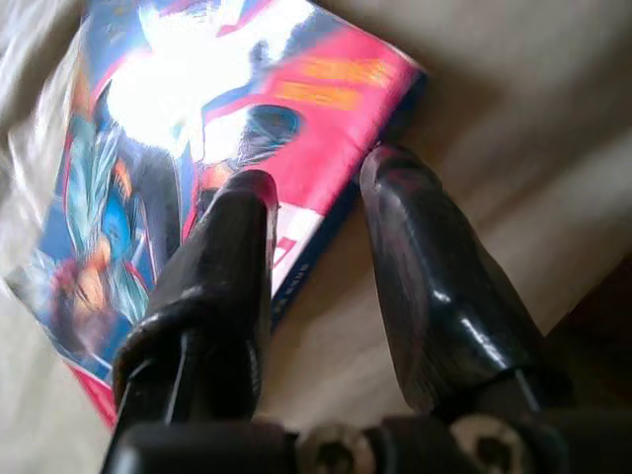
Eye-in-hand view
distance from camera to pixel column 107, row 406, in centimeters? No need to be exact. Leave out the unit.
21
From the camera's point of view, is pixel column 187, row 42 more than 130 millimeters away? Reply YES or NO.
YES
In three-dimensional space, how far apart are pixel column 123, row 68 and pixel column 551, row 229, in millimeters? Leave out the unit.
195
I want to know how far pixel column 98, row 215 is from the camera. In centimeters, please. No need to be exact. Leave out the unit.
21
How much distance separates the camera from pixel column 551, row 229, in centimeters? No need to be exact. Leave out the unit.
11
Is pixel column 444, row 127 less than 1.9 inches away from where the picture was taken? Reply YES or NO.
NO
